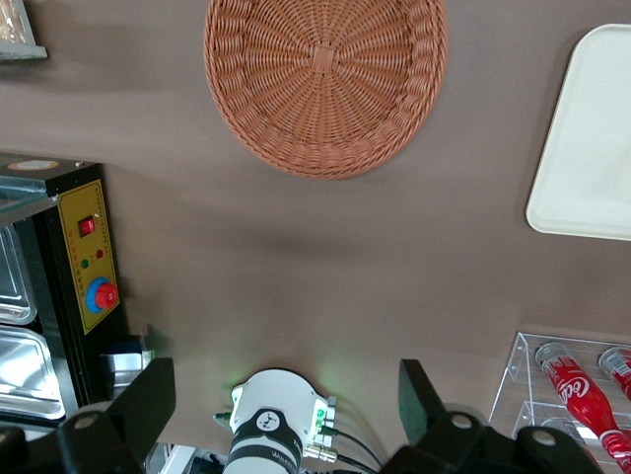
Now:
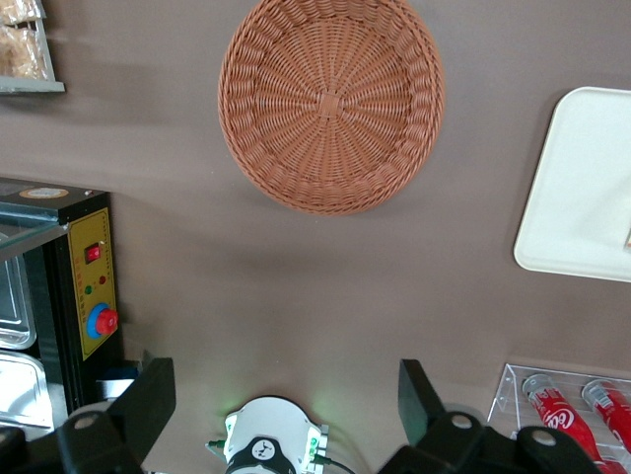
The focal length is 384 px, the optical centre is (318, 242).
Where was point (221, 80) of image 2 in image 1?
[206, 35]
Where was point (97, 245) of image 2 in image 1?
[91, 218]
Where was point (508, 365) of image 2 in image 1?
[520, 334]
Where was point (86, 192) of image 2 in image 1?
[76, 163]
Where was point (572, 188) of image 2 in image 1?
[590, 141]
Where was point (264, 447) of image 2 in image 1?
[269, 419]
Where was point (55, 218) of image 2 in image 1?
[43, 190]
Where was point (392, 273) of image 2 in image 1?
[397, 239]
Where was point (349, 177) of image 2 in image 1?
[348, 137]
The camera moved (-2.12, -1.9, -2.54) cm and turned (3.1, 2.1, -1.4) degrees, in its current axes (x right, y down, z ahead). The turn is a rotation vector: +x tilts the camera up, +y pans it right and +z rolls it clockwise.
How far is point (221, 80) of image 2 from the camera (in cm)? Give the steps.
In image 1: (206, 35)
Lens distortion: small
Corrected for the turn = (206, 35) rotated by (-3.1, -2.1, 1.4) degrees = (199, 56)
Shift in y = 56 - 80 = -24 px
Pixels from centre = 56 - 242 = -186 px
Depth = (focal length * move down - pixels from centre * move ahead) / shift = (384 * (-1.9) - (-186) * (-2.54)) / (-24) = (-729.6 - 472.44) / (-24) = -1202.04 / (-24) = 50.1 cm
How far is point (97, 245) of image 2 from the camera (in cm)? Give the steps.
In image 1: (91, 218)
Lens distortion: small
Corrected for the turn = (91, 218) rotated by (-3.1, -2.1, 1.4) degrees = (73, 233)
Shift in x = 73 - 97 = -24 px
Pixels from centre = 73 - 318 = -245 px
Depth = (focal length * move right - pixels from centre * move ahead) / shift = (384 * (-2.12) - (-245) * (-2.54)) / (-24) = (-814.08 - 622.3) / (-24) = -1436.38 / (-24) = 59.8 cm
